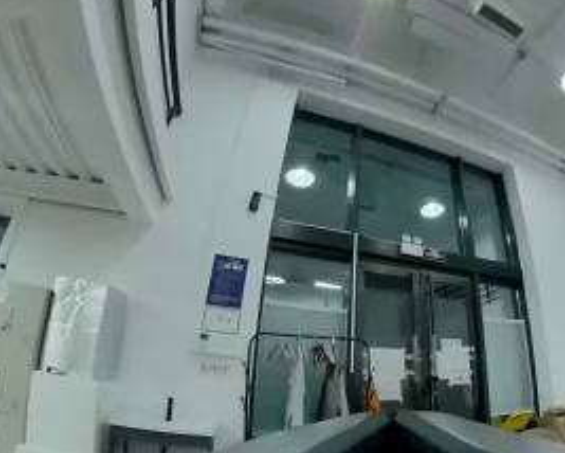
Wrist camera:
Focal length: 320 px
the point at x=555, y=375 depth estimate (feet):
8.7
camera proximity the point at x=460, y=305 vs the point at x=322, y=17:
point at x=460, y=305
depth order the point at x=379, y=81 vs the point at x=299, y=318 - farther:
point at x=379, y=81
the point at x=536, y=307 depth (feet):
10.3
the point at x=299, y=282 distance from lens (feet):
10.4
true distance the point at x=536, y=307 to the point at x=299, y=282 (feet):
10.1
